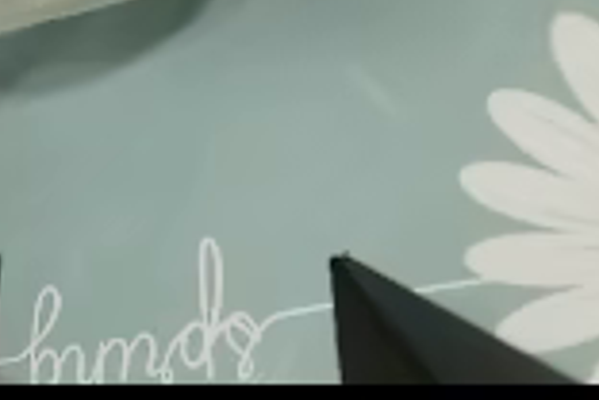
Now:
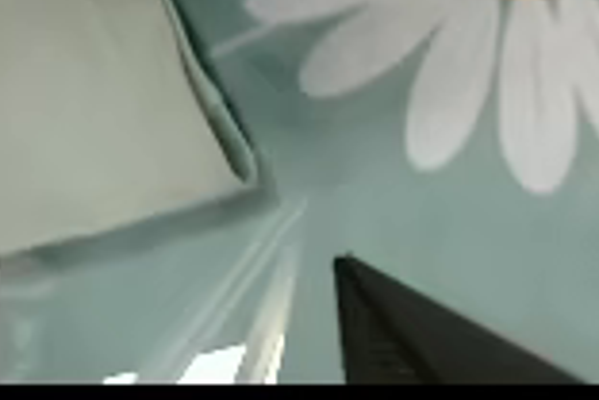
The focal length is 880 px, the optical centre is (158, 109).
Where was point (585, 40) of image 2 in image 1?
out of view
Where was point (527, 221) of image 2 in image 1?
out of view
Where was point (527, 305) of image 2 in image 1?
out of view
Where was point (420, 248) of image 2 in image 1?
out of view
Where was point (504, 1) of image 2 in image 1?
out of view
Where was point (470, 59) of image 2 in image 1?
out of view
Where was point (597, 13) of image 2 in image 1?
out of view
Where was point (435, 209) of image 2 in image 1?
out of view
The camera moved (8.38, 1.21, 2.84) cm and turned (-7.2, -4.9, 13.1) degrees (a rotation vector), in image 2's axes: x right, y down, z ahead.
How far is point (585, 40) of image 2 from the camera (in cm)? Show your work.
Match in image 1: out of view, so can't triangulate
Depth by eye ≈ 17.1 cm
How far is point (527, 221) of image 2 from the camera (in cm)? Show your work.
Match in image 1: out of view, so can't triangulate
Depth by eye ≈ 19.5 cm
